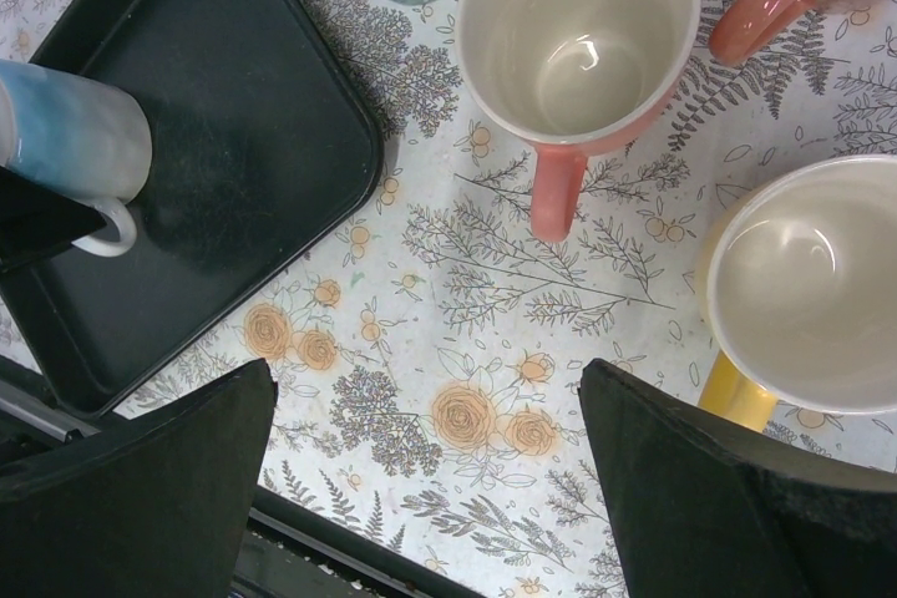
Query: Which side of the blue mug at <51, 123> needs a block so the pink mug at <574, 62> can't slide sideways into it, right or left, from the camera's view?
Result: Right
Query: If the pink mug at <574, 62> and the blue mug at <51, 123> exchange spots in this image, where does the blue mug at <51, 123> sit relative to the pink mug at <574, 62>, right or left?
Result: Right
Query: To set a sponge in the same half of the image as the part of the black tray at <232, 161>, should the robot put it in the left or right half?
Result: Left
